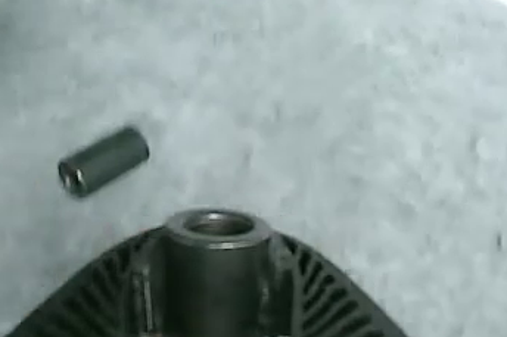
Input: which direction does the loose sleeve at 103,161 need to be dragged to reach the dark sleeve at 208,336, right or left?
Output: right
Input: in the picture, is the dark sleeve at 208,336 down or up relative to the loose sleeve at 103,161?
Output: down
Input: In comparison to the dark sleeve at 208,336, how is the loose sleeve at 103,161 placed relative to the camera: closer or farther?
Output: farther
